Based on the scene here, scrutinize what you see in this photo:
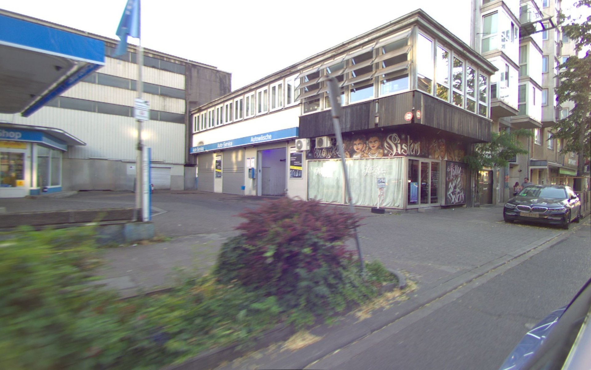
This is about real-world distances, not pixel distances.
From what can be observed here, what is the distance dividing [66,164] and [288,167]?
16312 millimetres

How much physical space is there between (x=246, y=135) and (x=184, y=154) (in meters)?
9.32

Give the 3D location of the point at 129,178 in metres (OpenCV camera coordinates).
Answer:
(-12.90, -0.20, 24.30)

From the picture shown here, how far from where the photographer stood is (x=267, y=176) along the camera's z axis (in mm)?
21509

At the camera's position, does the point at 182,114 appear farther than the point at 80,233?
Yes

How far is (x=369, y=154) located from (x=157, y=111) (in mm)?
19246

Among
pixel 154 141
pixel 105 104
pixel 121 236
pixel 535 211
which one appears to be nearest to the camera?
pixel 121 236

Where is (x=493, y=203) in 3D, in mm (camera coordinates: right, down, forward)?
(12709, 1352, 19250)

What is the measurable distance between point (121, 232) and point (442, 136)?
1443cm

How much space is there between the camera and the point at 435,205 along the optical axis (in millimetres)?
14669

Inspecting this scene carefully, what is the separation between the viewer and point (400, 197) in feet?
44.1

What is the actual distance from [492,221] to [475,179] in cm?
727

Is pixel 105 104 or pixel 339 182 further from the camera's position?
pixel 105 104

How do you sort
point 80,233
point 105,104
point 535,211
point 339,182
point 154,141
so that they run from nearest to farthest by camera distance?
point 80,233
point 535,211
point 339,182
point 105,104
point 154,141

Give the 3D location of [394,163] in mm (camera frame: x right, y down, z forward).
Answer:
(4573, -760, 13583)

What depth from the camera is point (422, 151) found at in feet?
45.5

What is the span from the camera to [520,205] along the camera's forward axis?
35.7ft

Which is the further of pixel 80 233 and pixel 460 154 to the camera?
pixel 460 154

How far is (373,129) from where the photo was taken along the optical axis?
13.8m

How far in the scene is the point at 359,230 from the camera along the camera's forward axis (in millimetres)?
8344

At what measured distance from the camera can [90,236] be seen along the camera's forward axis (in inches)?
224

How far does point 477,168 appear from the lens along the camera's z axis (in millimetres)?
16972

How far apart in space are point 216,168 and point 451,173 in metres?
17.0
